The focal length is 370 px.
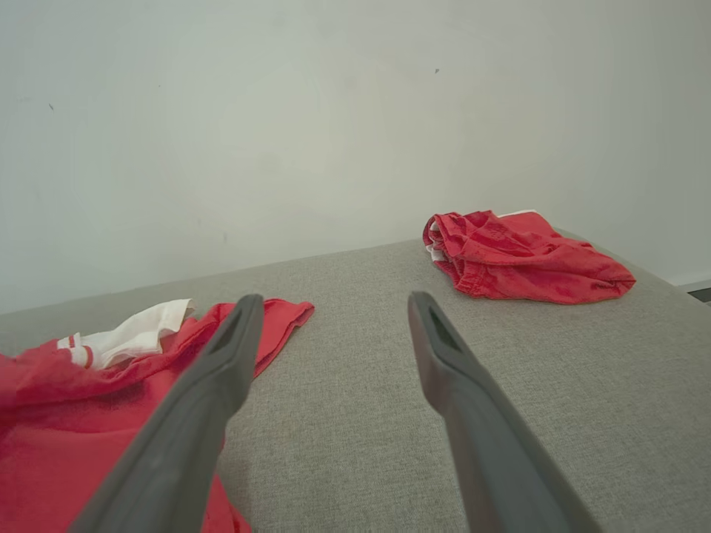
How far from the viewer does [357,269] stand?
1.384ft

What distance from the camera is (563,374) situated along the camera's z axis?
0.809 feet

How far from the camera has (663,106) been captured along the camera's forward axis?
0.625 meters

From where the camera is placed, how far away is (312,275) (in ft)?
1.395

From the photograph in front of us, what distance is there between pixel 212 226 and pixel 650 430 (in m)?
0.606

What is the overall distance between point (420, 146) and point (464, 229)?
0.303 metres

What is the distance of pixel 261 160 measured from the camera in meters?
0.584

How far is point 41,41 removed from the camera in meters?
0.495

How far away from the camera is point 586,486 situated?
0.178 m

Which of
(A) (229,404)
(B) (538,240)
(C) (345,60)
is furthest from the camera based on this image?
(C) (345,60)

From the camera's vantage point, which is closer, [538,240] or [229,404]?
[229,404]

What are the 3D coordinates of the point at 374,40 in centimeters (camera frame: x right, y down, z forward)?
(2.7, -32.7, 54.3)

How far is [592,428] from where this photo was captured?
0.208 m

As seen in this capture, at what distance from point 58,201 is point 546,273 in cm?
70.2

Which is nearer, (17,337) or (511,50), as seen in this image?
(17,337)

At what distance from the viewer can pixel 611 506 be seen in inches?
6.60

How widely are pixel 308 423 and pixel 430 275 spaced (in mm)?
211

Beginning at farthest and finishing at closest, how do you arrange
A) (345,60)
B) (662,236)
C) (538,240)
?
(662,236), (345,60), (538,240)

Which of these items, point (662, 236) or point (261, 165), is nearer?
point (261, 165)

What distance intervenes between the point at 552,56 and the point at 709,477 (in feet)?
1.982

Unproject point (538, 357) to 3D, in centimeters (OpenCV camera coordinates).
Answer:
(13.4, 6.7, 26.2)

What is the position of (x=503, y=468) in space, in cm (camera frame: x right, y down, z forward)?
(2.7, 3.6, 6.2)

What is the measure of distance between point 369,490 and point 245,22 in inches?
23.17
